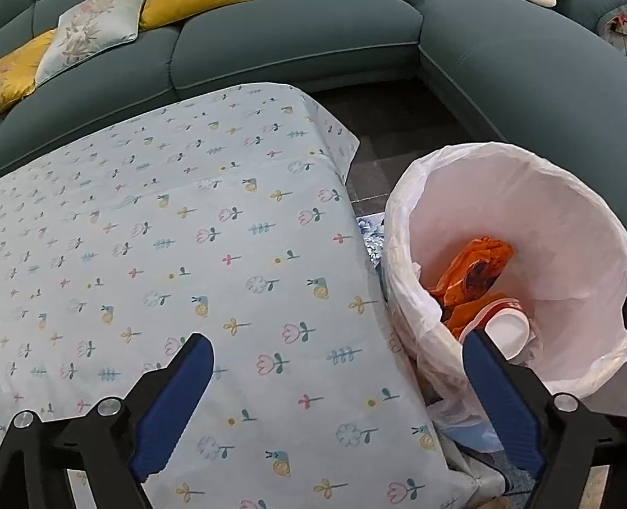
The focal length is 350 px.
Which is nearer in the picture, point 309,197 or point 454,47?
point 309,197

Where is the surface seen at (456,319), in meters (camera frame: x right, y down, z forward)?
(0.165, 0.077, 0.374)

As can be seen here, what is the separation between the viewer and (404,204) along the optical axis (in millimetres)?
262

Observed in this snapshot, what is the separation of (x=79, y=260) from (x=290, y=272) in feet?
0.771

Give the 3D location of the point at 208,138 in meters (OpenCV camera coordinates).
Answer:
(-0.131, -0.141, 0.395)

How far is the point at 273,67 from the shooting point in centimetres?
78.8

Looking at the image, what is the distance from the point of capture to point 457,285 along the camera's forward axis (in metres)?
0.392

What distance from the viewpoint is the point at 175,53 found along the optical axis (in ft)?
2.467

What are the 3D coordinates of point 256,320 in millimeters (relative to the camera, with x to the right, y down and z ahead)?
(-43, 50, 257)

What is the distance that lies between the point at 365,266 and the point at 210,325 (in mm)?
131

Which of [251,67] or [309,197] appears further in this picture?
[251,67]

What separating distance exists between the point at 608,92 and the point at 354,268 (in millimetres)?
705

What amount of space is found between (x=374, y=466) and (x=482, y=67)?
2.412 ft

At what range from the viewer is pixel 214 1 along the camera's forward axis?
819mm

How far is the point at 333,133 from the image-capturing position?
0.518 meters

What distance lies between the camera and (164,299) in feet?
0.905

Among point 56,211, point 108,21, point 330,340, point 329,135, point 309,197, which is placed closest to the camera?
point 330,340

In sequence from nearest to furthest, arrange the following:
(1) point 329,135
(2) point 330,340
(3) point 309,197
(2) point 330,340
(3) point 309,197
(1) point 329,135

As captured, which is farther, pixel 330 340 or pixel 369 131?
pixel 369 131

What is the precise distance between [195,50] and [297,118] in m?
0.580

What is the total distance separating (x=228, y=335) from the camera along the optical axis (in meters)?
0.253

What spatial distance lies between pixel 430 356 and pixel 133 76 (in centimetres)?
92.7

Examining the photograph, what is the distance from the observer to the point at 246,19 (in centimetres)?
76.3
